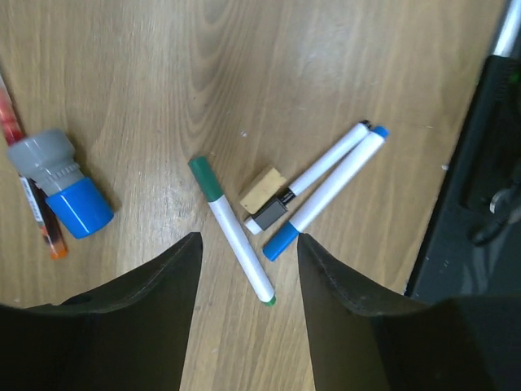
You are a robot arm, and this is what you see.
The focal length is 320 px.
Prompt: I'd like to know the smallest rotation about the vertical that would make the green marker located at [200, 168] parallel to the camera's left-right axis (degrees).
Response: 65

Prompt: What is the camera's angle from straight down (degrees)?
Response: 15

